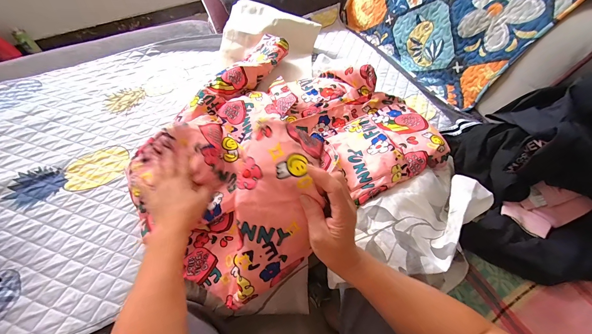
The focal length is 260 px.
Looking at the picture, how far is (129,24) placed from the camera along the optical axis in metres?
1.753

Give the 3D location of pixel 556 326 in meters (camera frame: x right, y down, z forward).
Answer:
(0.468, 0.286, 0.459)

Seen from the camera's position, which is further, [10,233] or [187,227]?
[10,233]

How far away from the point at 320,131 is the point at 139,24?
1.854 meters

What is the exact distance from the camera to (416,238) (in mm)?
435

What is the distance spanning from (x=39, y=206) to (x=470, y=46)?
1.171m

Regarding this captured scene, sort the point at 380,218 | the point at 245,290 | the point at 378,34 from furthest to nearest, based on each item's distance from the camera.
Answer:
the point at 378,34 → the point at 380,218 → the point at 245,290

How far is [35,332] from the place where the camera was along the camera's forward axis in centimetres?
43.3

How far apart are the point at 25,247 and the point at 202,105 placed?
1.523ft

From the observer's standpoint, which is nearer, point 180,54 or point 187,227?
point 187,227

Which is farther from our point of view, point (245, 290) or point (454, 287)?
point (454, 287)

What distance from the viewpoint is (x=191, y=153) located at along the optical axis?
1.625 feet

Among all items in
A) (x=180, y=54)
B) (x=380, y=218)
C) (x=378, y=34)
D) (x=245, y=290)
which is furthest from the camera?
(x=378, y=34)

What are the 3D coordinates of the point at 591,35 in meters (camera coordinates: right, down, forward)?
(0.593, -0.263, 0.513)

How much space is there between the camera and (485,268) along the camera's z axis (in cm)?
51.2

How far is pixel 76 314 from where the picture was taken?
0.452 m

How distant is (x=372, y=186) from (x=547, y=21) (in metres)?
0.581

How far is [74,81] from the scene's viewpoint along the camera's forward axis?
800 millimetres

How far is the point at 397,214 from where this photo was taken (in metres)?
0.454

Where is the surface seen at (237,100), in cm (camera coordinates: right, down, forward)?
(-15.2, -17.2, 66.4)

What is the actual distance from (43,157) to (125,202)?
26.6 centimetres

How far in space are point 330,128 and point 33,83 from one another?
920mm

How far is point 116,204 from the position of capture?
57.7 cm
